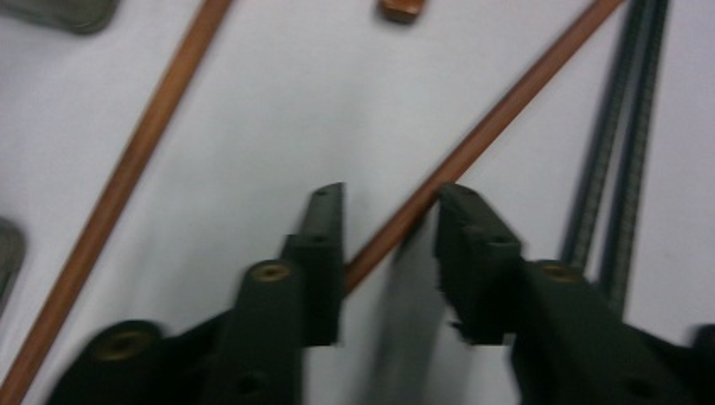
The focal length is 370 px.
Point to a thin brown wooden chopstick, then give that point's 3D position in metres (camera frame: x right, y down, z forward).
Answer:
(481, 140), at (0.039, -0.020, 0.116)

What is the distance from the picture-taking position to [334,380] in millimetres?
103

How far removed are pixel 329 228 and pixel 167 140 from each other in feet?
0.24

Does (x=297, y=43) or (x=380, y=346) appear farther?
(x=297, y=43)

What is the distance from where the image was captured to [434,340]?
0.10 m

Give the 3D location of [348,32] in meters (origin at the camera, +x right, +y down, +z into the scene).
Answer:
(-0.003, -0.059, 0.127)

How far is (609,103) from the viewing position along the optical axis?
121 millimetres

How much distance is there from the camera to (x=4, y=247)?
0.11 metres

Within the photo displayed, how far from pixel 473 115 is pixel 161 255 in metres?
0.11

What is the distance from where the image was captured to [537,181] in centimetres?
11.5

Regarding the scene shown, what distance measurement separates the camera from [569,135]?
11.9 cm

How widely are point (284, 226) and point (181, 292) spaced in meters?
0.04

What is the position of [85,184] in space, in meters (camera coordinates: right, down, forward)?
(-0.087, -0.006, 0.116)

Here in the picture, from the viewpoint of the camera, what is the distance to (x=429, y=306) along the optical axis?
0.11 m

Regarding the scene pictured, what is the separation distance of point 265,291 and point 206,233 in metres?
0.06

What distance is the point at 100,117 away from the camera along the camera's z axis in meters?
0.12
